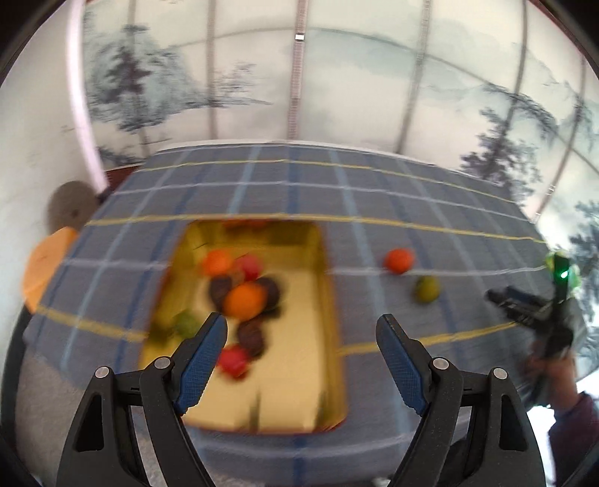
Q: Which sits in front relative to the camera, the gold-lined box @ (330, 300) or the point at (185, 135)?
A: the gold-lined box @ (330, 300)
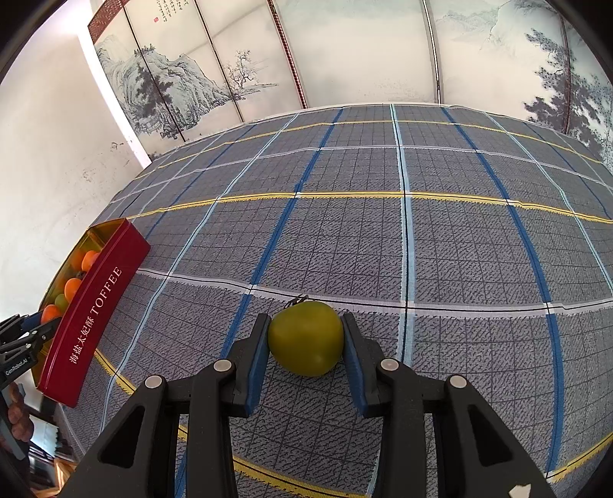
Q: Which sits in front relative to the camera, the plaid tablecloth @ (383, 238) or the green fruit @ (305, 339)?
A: the green fruit
